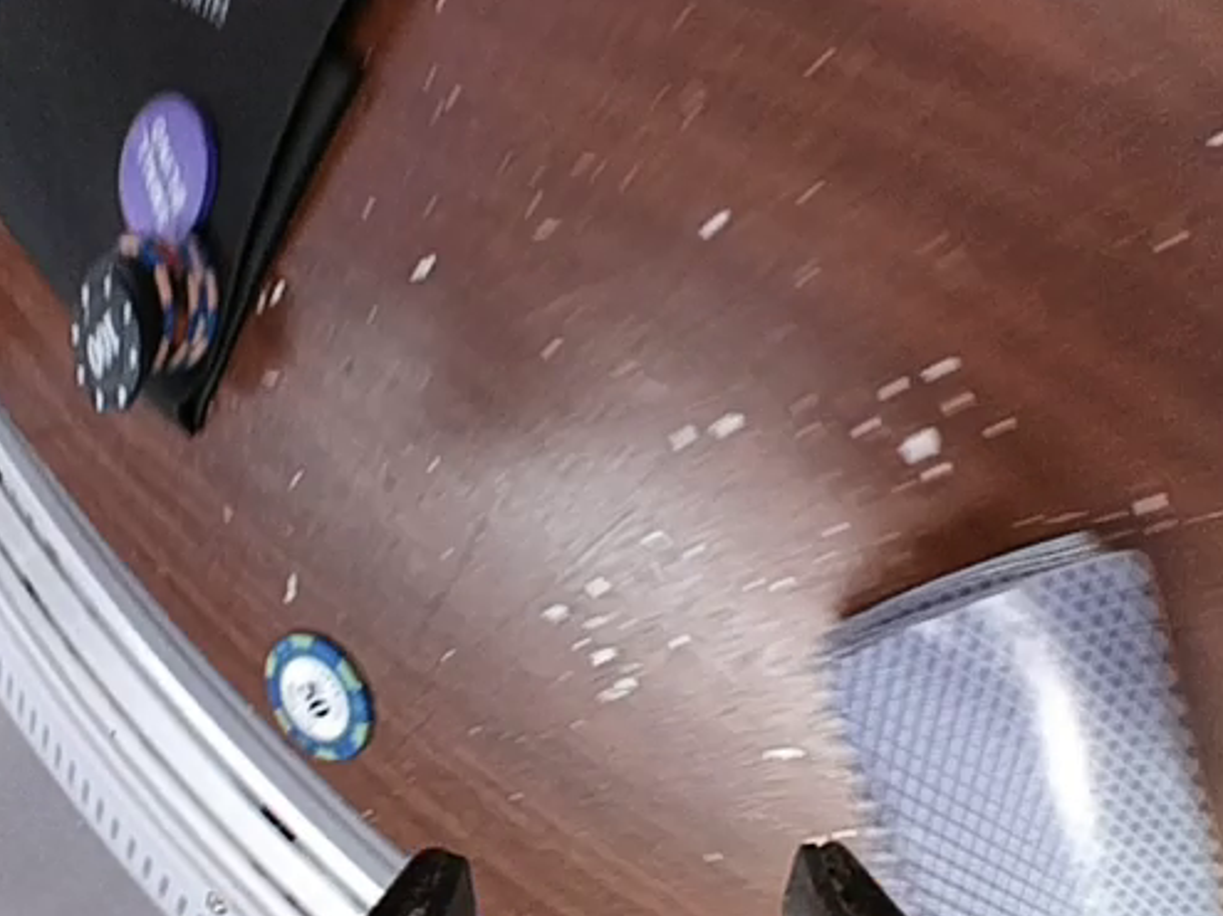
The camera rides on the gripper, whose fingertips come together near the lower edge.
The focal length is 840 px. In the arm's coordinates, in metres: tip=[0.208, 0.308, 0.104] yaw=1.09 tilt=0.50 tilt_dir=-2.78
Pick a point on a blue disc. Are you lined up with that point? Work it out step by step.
Blue disc: pixel (320, 696)
Spot straight below the gripper: (782, 656)
Error right in the picture ≈ -0.135 m
Error up in the picture ≈ -0.030 m
Picture right, in the arm's axes = (cos(yaw), sin(yaw)) = (cos(1.09), sin(1.09)) = (0.462, 0.887)
Picture up, in the arm's axes = (-sin(yaw), cos(yaw)) = (-0.887, 0.462)
Move = error right × picture right + error up × picture up = -0.135 × (0.462, 0.887) + (-0.030) × (-0.887, 0.462) = (-0.036, -0.134) m
Goal = tip + move = (0.208, 0.308) + (-0.036, -0.134) = (0.172, 0.174) m
Distance to move = √((-0.036)² + (-0.134)²) = 0.139 m
Lined up (within 0.02 m)? 0.139 ≥ 0.02, so no
